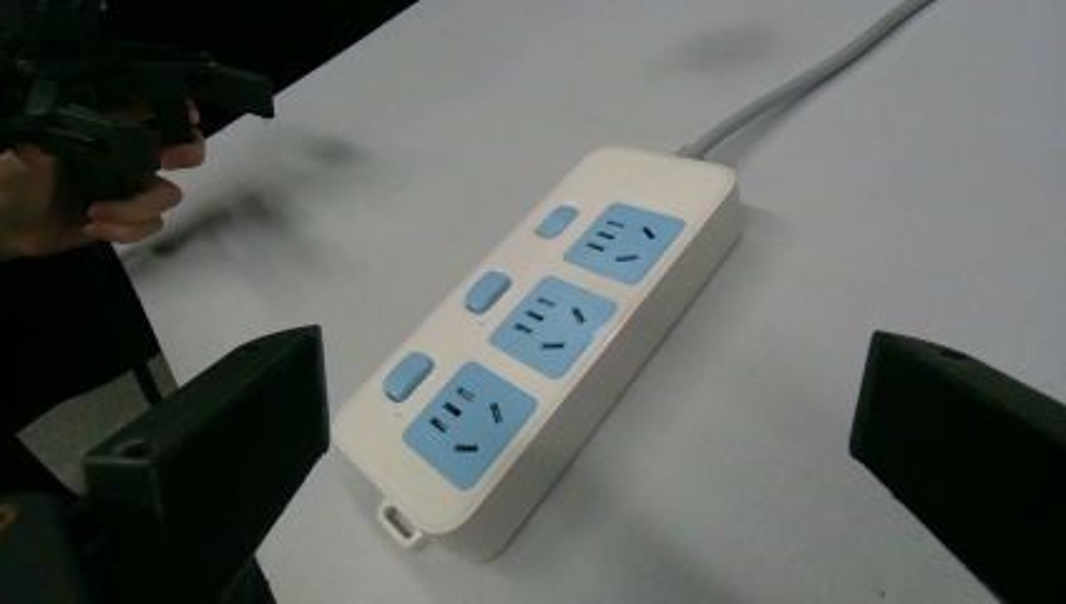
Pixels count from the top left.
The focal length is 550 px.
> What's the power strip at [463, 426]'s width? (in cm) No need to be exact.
7 centimeters or so.
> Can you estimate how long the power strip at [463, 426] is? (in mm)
Somewhere around 176 millimeters.
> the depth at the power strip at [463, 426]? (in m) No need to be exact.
The camera is 0.17 meters from the power strip at [463, 426].
